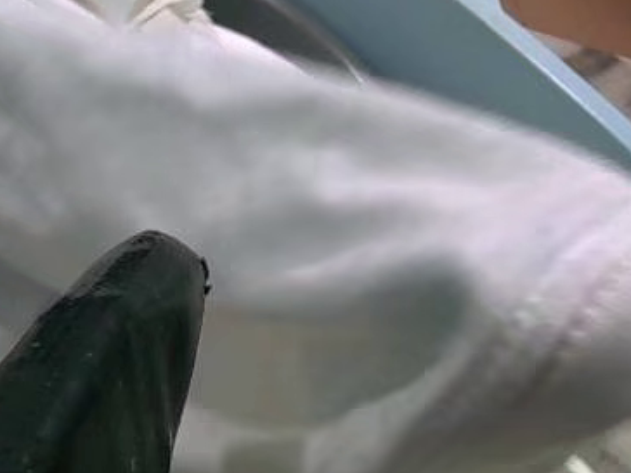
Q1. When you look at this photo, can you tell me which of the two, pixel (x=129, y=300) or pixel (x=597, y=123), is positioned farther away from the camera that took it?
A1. Pixel (x=597, y=123).

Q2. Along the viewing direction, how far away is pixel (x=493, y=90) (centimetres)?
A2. 37.6 centimeters.

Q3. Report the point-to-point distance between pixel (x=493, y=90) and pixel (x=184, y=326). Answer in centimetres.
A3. 32.1 centimeters.

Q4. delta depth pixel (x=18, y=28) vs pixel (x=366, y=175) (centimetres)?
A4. 5.7 centimeters.

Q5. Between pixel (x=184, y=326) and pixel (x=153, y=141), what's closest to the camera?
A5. Pixel (x=184, y=326).

